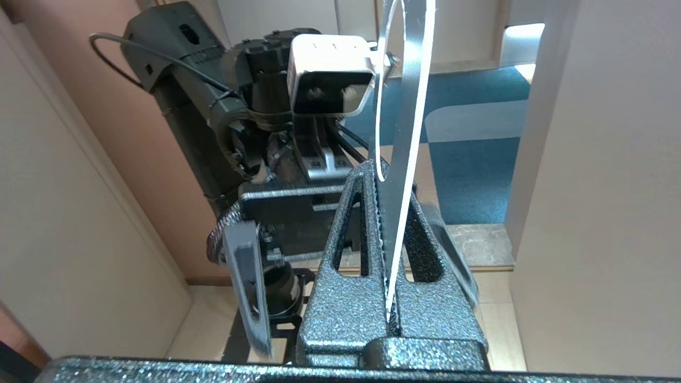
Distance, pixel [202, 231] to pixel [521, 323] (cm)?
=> Best guess: 105.9 centimeters.
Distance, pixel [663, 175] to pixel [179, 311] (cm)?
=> Best guess: 137.1 centimeters.
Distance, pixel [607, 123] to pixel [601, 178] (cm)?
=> Best guess: 9.2 centimeters.
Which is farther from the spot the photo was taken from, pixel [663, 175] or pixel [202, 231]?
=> My answer is pixel [202, 231].
